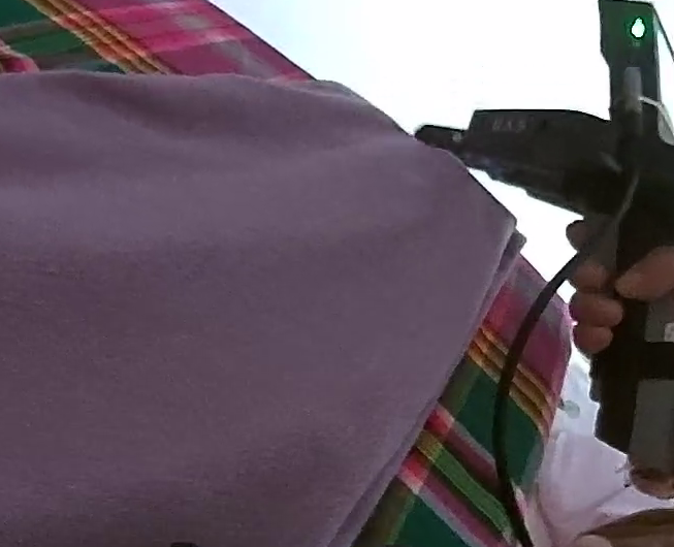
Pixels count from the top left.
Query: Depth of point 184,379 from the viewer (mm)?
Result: 145 mm.
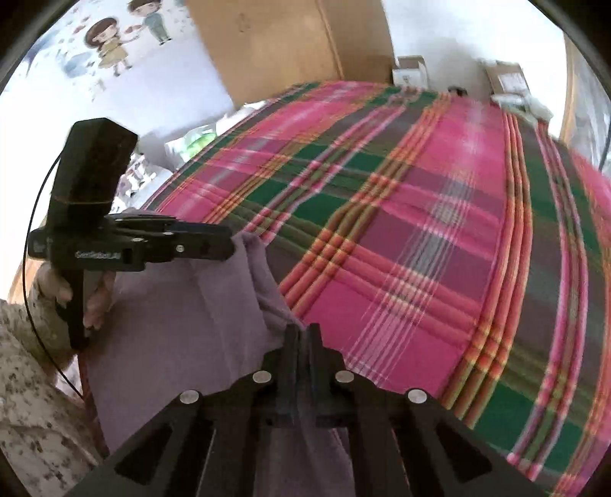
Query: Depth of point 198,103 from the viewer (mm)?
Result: 1022 mm.
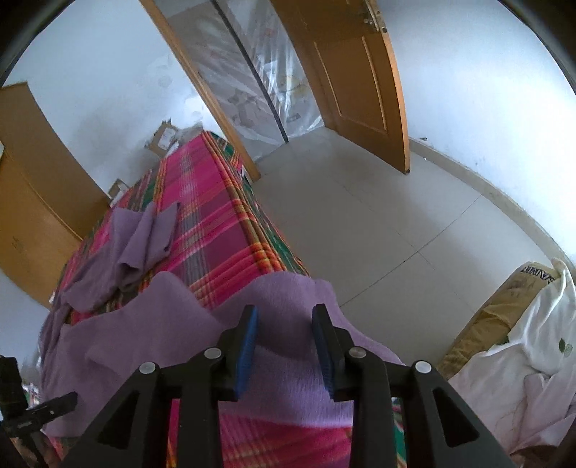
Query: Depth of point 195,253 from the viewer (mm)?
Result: 197 mm.
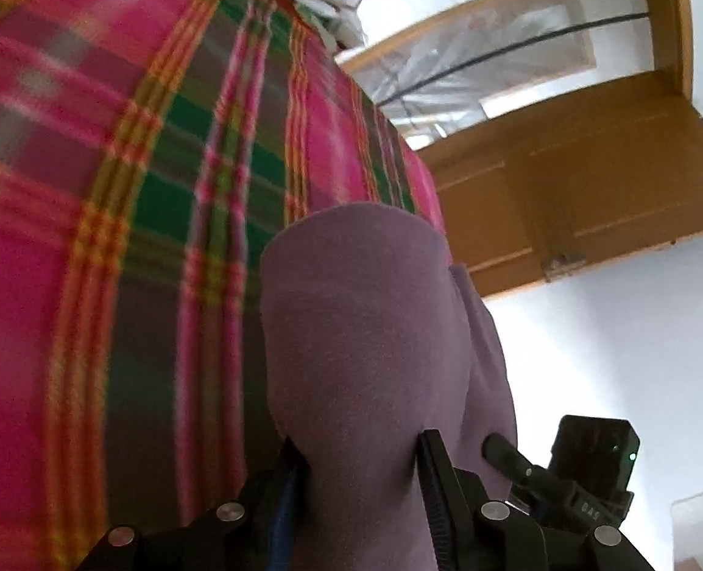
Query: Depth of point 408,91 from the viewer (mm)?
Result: 1833 mm.
